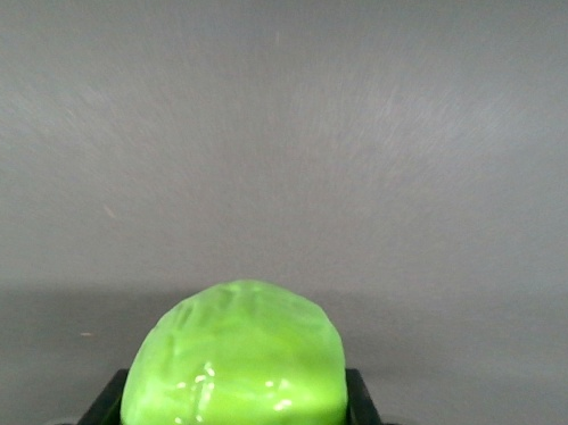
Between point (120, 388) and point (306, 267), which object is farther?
point (306, 267)

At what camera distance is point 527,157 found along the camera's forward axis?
0.222m

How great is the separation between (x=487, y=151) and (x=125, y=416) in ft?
0.646

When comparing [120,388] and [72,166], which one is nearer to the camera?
[120,388]

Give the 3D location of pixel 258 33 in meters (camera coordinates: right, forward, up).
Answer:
(-0.012, 0.216, 0.086)

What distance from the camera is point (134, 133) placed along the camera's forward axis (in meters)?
0.212

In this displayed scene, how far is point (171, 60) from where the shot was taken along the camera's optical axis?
0.214 metres

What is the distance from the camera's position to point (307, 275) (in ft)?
0.708

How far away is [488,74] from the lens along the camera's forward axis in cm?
22.2

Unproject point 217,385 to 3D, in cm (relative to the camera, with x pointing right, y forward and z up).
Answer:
(-1.7, 11.3, -4.6)

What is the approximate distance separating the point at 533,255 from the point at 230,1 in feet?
0.632

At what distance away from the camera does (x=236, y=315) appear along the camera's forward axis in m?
0.128

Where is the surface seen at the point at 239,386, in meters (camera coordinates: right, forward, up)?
(-0.012, 0.113, -0.046)

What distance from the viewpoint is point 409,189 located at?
21.9 cm

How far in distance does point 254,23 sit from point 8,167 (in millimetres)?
139

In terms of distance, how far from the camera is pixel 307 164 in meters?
0.217

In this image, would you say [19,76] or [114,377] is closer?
[114,377]

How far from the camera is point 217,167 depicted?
0.214 meters

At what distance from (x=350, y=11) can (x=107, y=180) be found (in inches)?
5.62
